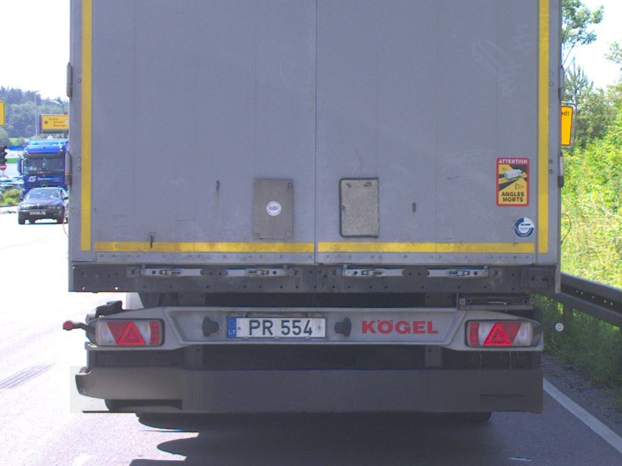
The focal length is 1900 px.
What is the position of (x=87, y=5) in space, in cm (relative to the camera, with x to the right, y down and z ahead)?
(-110, -111, 934)

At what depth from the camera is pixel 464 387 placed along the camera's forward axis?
9.76m

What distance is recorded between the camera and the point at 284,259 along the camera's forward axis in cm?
963

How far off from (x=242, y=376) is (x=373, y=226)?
4.44ft

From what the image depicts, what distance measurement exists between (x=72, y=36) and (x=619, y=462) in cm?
403

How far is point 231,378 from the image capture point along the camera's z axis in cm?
1070

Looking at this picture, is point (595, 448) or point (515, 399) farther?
point (595, 448)

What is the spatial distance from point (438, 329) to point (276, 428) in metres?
2.74

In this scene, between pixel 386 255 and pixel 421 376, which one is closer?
pixel 386 255

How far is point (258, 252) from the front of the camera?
31.6 ft

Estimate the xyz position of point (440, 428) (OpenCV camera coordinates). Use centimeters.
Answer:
(85, 128, 1251)

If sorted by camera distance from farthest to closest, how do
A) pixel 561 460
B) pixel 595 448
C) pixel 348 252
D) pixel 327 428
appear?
pixel 327 428 > pixel 595 448 > pixel 561 460 > pixel 348 252

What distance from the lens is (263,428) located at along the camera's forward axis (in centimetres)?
1239

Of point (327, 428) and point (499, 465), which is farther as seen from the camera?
point (327, 428)

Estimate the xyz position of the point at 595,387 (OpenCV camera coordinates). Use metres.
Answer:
(2.33, 1.25, 15.48)

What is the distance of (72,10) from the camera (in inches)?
379

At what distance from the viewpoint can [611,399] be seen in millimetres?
14569

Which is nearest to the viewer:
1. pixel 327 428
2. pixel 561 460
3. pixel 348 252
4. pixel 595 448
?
pixel 348 252

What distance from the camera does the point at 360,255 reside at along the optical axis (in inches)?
382

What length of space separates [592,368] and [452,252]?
7478 millimetres

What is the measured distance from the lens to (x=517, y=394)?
32.0 feet

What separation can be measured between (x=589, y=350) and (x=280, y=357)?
7740mm

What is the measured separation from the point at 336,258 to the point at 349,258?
0.22 ft
